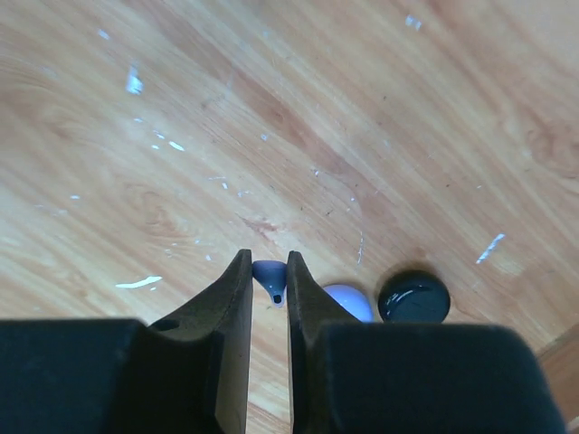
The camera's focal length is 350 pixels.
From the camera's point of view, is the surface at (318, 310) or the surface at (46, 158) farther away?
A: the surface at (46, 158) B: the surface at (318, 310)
A
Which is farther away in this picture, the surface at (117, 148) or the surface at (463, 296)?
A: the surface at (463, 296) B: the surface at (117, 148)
A
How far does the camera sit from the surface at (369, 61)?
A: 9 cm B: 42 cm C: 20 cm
C
